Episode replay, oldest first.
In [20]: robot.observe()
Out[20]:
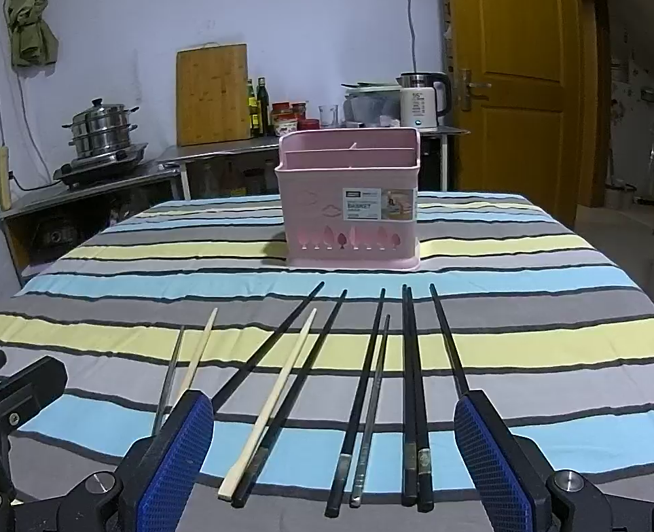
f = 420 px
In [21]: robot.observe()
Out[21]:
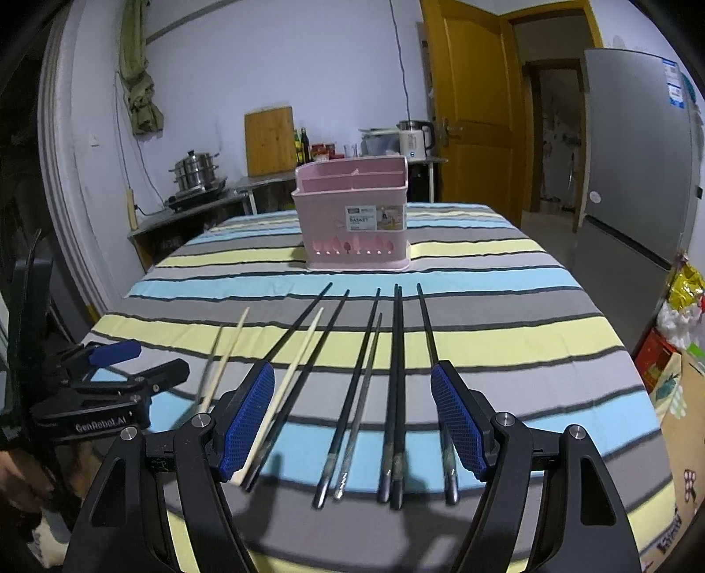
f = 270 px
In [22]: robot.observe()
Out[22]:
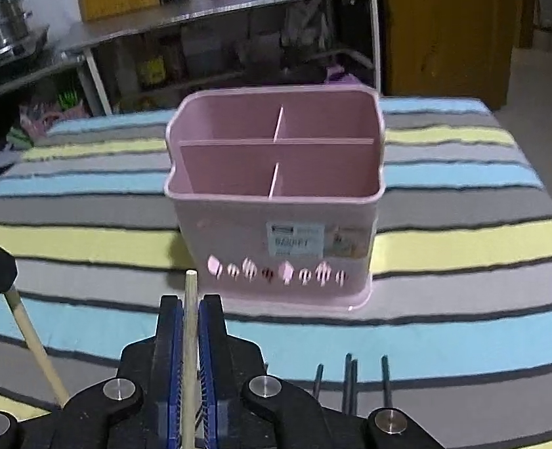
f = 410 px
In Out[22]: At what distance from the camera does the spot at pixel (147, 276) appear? 35cm
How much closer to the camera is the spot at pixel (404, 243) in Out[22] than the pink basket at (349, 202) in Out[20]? 6cm
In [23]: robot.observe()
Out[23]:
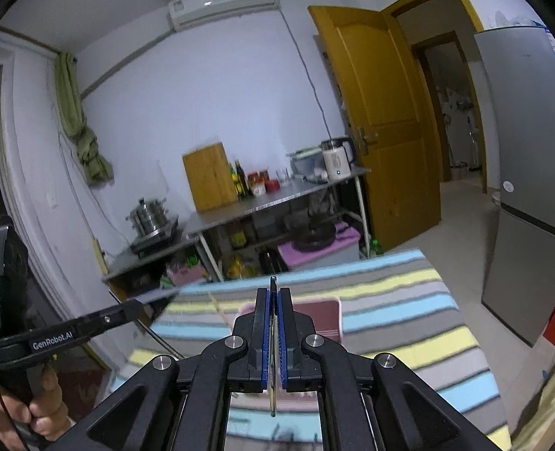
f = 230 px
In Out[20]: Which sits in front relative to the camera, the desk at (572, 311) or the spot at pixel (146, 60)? the desk at (572, 311)
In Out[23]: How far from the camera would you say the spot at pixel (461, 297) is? 102cm
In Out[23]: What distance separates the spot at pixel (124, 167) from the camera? 143cm
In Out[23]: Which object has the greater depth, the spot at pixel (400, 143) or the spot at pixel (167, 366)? the spot at pixel (400, 143)
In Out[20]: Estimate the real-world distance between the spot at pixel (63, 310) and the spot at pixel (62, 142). 160cm
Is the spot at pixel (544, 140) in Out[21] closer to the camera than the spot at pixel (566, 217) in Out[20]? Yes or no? no
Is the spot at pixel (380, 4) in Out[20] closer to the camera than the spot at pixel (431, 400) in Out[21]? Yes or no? no
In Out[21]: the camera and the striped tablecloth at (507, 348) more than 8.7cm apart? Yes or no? yes
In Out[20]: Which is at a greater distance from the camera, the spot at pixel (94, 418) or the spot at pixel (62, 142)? the spot at pixel (62, 142)
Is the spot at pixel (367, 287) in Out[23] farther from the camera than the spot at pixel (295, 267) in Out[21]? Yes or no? yes
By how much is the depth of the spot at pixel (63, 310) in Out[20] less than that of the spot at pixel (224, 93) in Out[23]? 106cm
